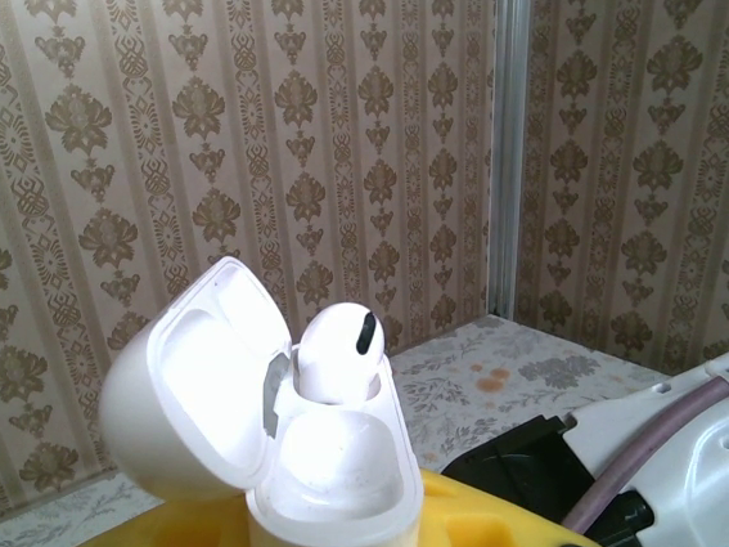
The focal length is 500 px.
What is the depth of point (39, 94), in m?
0.533
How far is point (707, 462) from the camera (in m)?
0.160
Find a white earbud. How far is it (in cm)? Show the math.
Pixel: (341, 341)
Edges: (300, 341), (377, 366)
Size in pixels = sqrt((377 - 300)**2 + (366 - 341)**2) = 81 px
Actual size ~ 1.4 cm
Distance = focal length * actual size / size in pixels = 500 * 1.4 / 81 = 8.6 cm
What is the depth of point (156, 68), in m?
0.588
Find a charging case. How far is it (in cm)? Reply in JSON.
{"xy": [327, 475], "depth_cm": 6.2}
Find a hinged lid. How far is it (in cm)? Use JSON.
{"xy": [184, 431], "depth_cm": 4.8}
